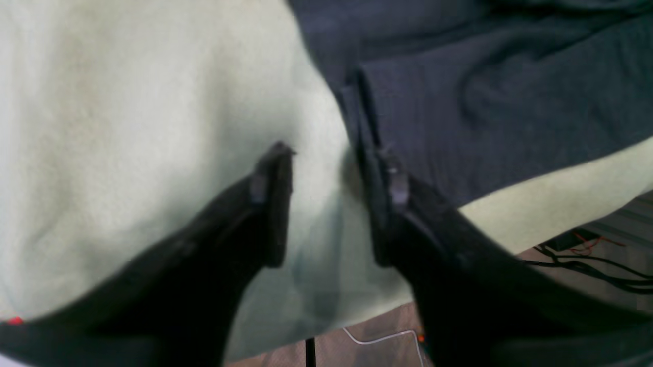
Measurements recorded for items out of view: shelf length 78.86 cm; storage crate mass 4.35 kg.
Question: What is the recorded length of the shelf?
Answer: 78.86 cm

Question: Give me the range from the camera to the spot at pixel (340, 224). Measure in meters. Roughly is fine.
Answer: The camera is 0.15 meters from the spot at pixel (340, 224).

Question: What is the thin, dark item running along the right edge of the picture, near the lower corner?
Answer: A black cable

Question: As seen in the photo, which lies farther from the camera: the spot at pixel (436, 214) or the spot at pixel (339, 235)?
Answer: The spot at pixel (339, 235) is farther.

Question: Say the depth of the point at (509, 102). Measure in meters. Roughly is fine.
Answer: 0.14 meters.

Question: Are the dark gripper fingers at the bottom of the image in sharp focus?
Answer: No, the gripper fingers appear blurred.

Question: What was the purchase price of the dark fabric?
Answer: The purchase price cannot be determined from the photo.

